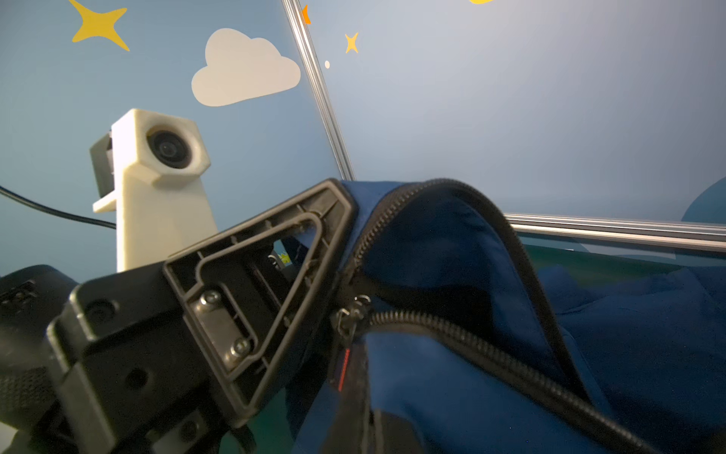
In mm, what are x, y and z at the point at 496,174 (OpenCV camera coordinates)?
(311, -81, 596)

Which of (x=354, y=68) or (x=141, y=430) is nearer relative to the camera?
(x=141, y=430)

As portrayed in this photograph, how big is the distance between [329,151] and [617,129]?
0.71 metres

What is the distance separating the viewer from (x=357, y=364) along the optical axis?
0.08 metres

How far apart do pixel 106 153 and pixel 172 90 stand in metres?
0.58

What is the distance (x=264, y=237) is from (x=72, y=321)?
0.218 feet

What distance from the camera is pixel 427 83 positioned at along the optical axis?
604mm

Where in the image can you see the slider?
(351,314)

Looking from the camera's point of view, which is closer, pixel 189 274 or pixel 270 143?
pixel 189 274

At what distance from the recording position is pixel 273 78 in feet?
2.42

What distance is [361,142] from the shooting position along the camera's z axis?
2.716ft

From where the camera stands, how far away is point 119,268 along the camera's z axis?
0.11 metres

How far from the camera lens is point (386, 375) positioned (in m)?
0.07

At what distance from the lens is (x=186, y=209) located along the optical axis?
0.464ft

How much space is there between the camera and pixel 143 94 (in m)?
0.55

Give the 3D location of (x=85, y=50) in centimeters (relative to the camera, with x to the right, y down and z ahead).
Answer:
(-53.9, -29.0, 49.1)

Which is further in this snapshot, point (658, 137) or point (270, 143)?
point (270, 143)

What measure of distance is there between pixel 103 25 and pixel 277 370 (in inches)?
29.58
